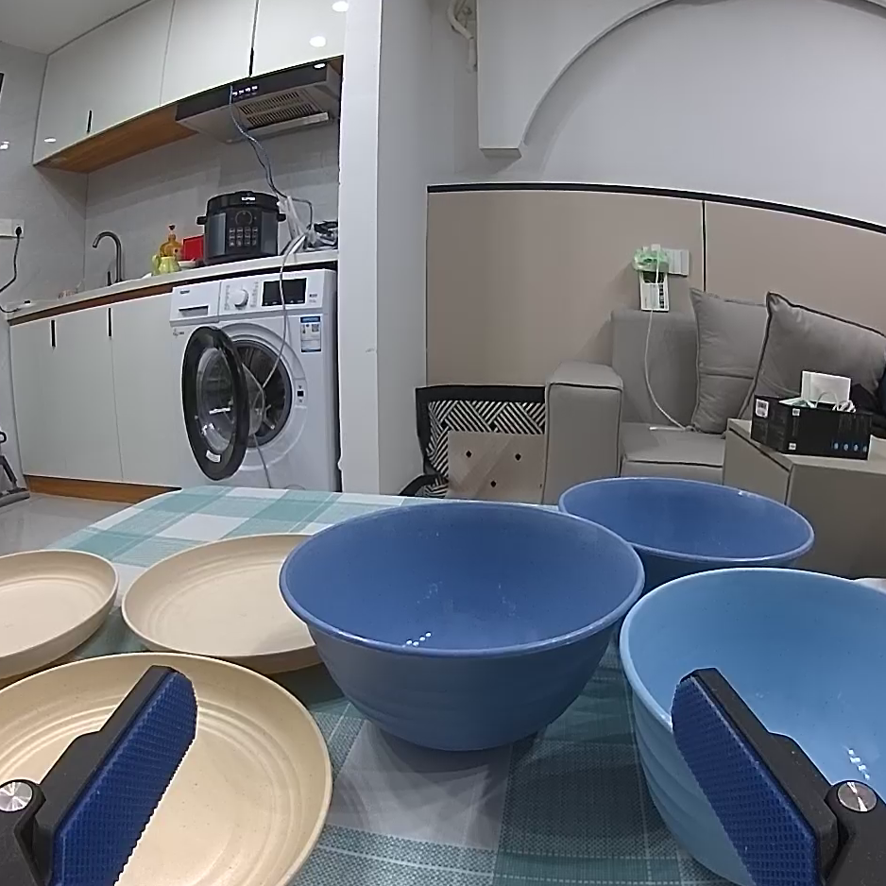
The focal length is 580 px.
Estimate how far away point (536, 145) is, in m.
1.87
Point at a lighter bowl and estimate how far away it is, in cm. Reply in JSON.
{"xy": [824, 709], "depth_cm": 21.4}
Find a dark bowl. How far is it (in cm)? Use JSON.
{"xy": [460, 615], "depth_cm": 33.0}
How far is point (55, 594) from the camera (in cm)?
39.1
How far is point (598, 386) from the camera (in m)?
1.33
